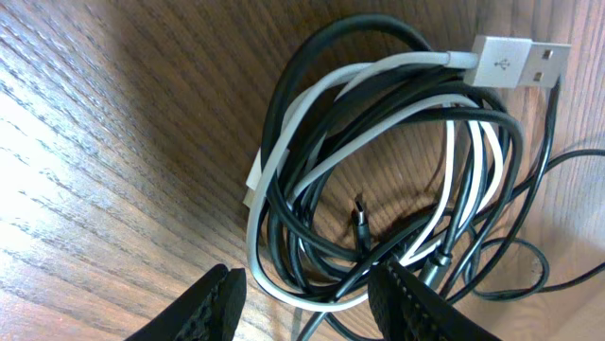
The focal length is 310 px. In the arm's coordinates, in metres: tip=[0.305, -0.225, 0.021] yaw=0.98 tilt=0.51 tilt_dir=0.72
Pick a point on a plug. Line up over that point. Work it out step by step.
Plug: pixel (507, 72)
Going straight down, the gripper lands at: (274, 235)
Error right in the image ≈ 0.073 m
Error up in the image ≈ 0.055 m
Image right, in the arm's axes = (cos(yaw), sin(yaw)) = (cos(0.98), sin(0.98)) = (0.557, 0.830)
Image up, in the arm's axes = (-sin(yaw), cos(yaw)) = (-0.830, 0.557)
Move = error right * image right + error up * image up = 0.073 * (0.557, 0.830) + 0.055 * (-0.830, 0.557) = (-0.005, 0.091) m
Goal = tip + move = (0.305, -0.225) + (-0.005, 0.091) = (0.300, -0.134) m
Length of the move = sqrt((-0.005)^2 + 0.091^2) = 0.091 m
Lined up already (within 0.02 m)? 0.091 >= 0.02, so no
